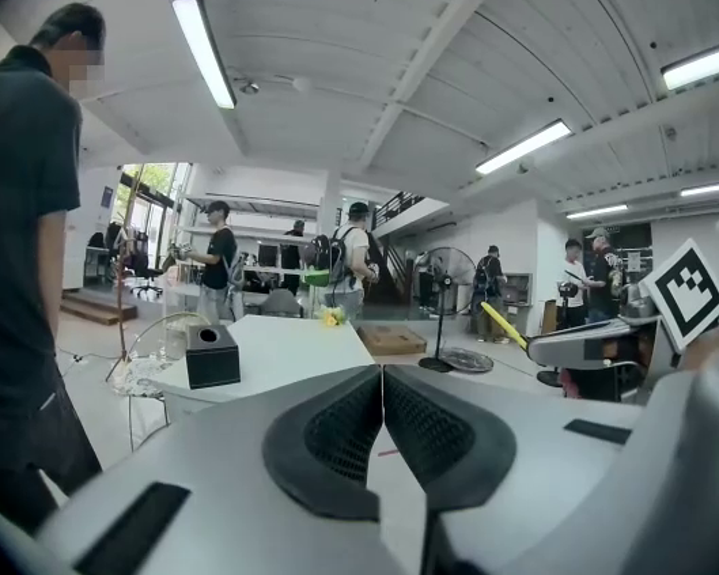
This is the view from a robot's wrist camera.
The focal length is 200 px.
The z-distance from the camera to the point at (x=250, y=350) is 0.69 m.
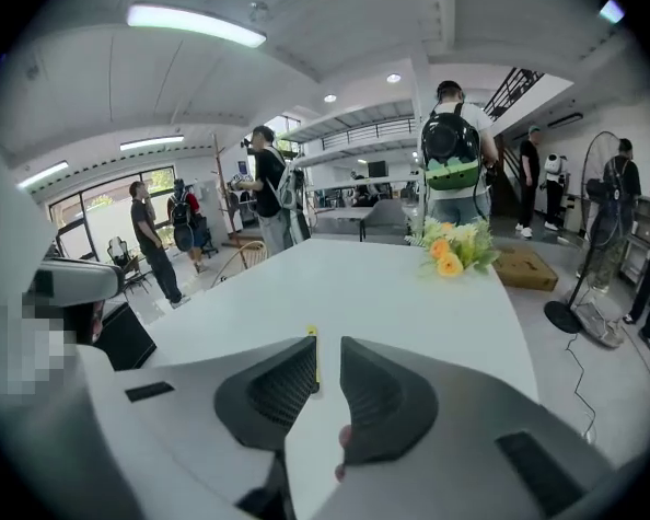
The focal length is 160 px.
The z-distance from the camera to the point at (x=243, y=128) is 3.04 m.
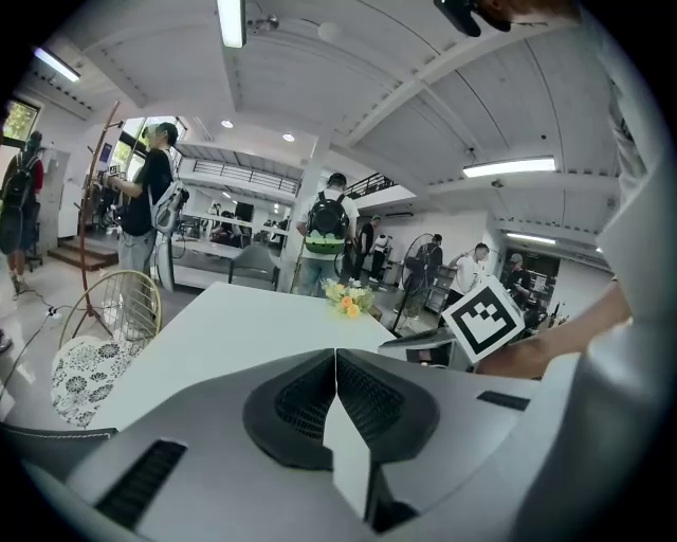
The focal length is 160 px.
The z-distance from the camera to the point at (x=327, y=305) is 0.61 m.
